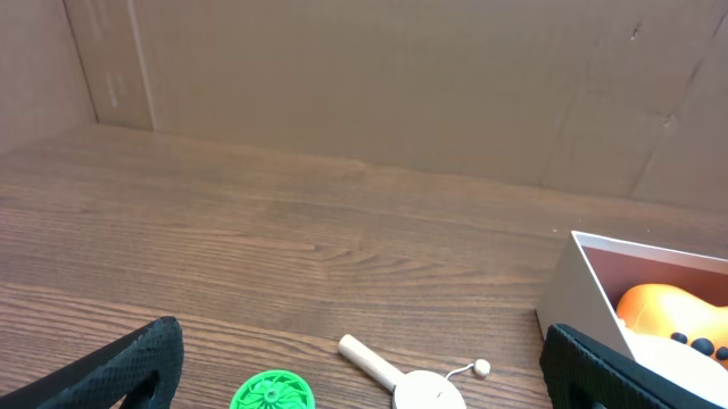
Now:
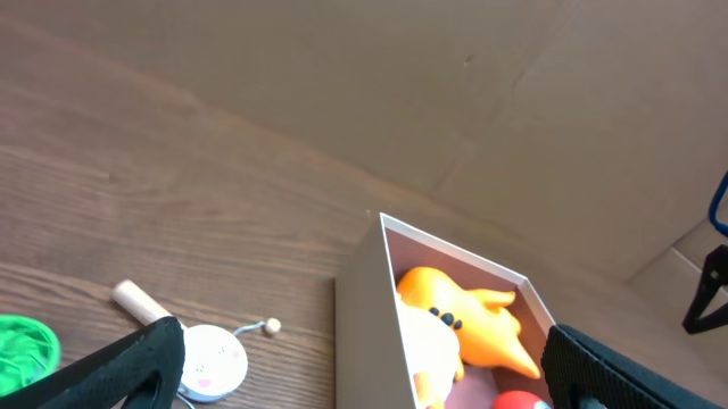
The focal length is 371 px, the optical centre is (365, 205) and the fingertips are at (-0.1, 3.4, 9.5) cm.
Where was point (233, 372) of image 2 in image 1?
out of view
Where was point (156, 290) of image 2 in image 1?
[370, 341]
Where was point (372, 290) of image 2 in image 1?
[586, 319]
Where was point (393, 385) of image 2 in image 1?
out of view
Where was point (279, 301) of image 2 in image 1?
[482, 341]
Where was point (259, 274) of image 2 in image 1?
[456, 315]
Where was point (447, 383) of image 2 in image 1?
out of view
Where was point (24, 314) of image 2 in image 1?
[284, 368]
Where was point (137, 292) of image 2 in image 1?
[356, 344]
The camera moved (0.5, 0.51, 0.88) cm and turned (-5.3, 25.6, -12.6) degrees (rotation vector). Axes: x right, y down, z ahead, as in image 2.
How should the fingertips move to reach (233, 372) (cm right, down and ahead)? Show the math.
Match in image 1: out of view, so can't triangulate
Estimated depth: about 24.2 cm
Right of the camera = (x - centre x) * depth / focal length = (233 - 365) * 24.2 / 371 = -8.6 cm
Down from the camera = (y - centre y) * depth / focal length = (372 - 205) * 24.2 / 371 = 10.9 cm
Offset = (right, down, depth) - fingertips = (-8.6, 10.9, 24.2) - (-0.1, 3.4, 9.5) = (-8.5, 7.5, 14.7) cm
Would closing now pinch that exact spot? no
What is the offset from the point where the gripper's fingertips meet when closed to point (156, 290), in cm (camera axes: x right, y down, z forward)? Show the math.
Match in image 1: (370, 341)
Lens distortion: small, but the point shifts too little to triangulate reliably
Estimated depth: about 26.8 cm
Right of the camera: about -15.3 cm
Down from the camera: about 6.2 cm
Offset = (right, down, depth) - fingertips = (-15.3, 6.2, 26.8) - (-0.1, 3.4, 9.5) = (-15.2, 2.8, 17.3) cm
Would closing now pinch that exact spot? no
